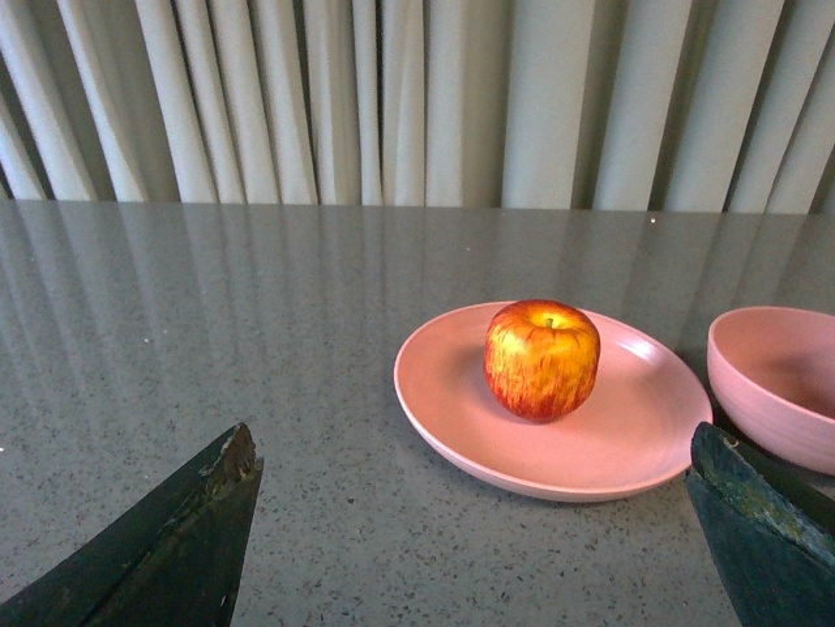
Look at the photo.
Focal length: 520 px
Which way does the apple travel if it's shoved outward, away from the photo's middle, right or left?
right
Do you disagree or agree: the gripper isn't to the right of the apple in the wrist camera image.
agree
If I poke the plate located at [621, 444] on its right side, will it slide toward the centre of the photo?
yes
